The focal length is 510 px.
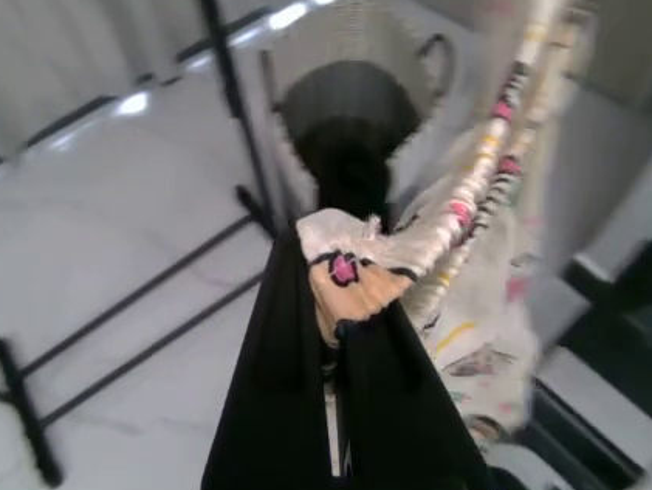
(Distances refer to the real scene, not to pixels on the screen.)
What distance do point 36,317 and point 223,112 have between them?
80.0 centimetres

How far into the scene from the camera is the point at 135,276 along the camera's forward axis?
1.244 metres

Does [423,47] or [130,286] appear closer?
[423,47]

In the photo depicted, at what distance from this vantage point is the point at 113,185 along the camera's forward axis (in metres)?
1.404

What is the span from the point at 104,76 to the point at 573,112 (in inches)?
54.58

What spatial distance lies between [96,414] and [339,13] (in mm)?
1029

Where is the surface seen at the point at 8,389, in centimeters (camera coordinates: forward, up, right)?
(106.2, -33.0, -71.9)

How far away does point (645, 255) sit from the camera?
0.656m

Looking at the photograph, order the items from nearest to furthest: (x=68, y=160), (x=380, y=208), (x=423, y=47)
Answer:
(x=380, y=208), (x=423, y=47), (x=68, y=160)

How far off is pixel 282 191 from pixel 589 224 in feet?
2.488

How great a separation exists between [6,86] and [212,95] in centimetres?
60.3

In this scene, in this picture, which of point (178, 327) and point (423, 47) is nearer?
point (423, 47)

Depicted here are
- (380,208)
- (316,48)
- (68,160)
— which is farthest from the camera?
(68,160)

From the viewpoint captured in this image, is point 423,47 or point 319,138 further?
point 319,138

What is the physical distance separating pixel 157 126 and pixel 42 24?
0.416 metres

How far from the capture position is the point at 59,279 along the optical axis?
124.9 cm

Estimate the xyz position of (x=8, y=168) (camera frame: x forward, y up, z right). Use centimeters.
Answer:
(144.7, 23.7, -97.5)

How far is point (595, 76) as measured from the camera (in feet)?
4.867

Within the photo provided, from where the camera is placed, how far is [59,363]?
1126mm

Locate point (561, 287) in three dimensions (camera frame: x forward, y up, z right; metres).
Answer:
(1.197, -0.098, 0.532)

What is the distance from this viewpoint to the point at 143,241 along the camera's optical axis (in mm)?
1300

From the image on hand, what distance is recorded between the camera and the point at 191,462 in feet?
3.315

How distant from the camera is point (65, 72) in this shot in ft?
4.759
